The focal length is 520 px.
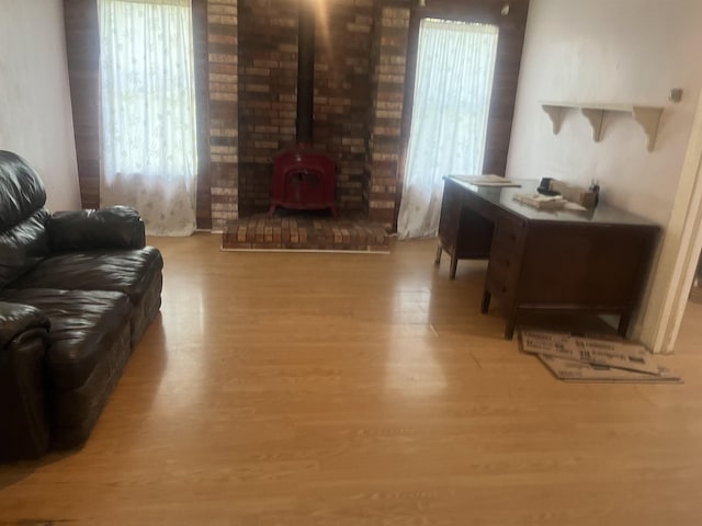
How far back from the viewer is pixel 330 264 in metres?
4.08

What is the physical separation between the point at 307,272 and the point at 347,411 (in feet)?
5.94

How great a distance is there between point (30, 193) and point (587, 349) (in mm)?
3123

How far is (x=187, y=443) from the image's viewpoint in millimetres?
1933

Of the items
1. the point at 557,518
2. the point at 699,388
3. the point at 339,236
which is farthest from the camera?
the point at 339,236

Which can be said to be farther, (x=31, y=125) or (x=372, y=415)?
(x=31, y=125)

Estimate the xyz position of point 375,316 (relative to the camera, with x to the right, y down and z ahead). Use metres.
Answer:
(0.15, 0.32, 3.16)

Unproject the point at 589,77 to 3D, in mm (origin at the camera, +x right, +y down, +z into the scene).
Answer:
(1577, -1229, 3424)

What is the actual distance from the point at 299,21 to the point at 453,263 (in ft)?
7.98

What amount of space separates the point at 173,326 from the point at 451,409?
1.58 metres

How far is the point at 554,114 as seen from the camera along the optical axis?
12.5 ft

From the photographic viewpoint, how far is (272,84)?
4648 mm

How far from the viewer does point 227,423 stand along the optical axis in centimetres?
206

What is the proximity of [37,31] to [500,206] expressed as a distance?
346 cm

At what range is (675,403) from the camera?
2.39 metres

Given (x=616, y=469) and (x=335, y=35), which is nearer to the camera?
(x=616, y=469)

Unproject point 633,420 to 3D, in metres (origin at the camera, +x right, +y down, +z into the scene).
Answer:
(1.22, 0.68, 2.24)

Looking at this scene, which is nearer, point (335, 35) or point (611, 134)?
point (611, 134)

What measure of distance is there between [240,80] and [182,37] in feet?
1.90

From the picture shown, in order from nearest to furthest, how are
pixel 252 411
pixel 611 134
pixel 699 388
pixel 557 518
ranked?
pixel 557 518, pixel 252 411, pixel 699 388, pixel 611 134

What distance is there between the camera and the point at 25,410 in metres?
1.68

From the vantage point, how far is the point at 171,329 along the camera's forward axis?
9.32 feet

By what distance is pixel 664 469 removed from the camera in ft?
6.38
